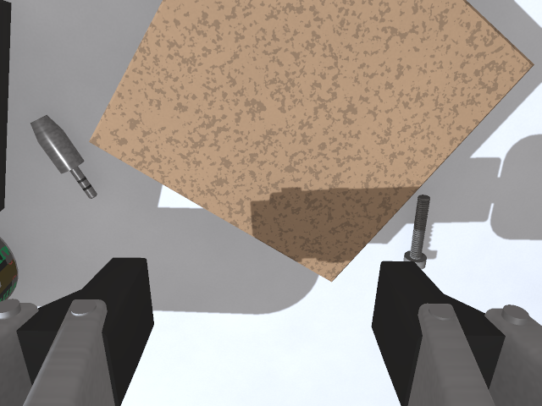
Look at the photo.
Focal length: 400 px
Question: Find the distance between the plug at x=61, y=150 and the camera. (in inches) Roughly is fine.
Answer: About 6 inches

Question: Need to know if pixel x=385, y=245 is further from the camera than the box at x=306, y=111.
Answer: Yep

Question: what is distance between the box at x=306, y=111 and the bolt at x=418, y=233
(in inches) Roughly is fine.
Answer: About 3 inches

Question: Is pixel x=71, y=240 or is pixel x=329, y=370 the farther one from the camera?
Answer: Pixel x=329, y=370

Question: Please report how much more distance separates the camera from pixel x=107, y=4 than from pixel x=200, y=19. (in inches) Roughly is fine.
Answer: About 1 inch

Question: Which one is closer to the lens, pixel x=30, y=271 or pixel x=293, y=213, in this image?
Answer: Pixel x=293, y=213

